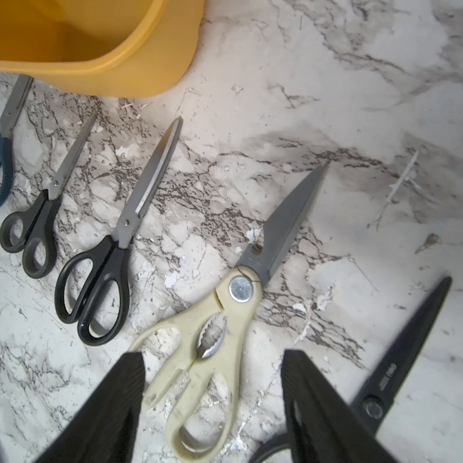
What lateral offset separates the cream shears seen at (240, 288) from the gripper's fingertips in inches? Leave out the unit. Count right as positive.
+0.8

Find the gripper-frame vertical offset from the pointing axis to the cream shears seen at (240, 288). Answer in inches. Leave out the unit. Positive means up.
-1.0

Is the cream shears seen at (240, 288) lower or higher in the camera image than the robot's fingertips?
higher

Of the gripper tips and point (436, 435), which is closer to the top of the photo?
the gripper tips

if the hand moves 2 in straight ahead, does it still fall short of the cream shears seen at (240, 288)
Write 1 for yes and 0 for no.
1

